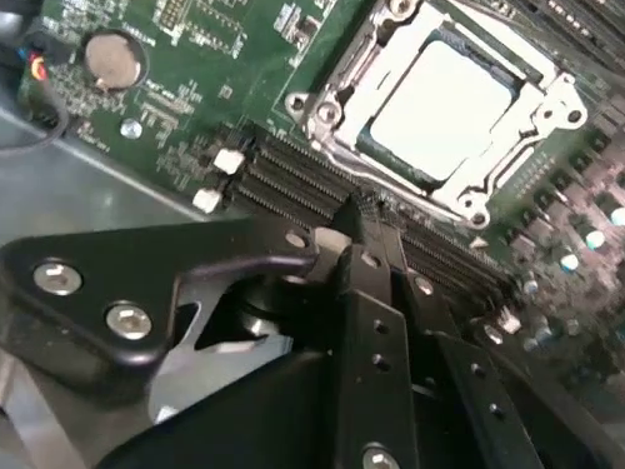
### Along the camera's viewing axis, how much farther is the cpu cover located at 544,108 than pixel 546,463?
Approximately 0.092 m

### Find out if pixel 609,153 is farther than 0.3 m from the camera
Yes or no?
No

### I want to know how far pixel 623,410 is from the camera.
Approximately 0.230 m

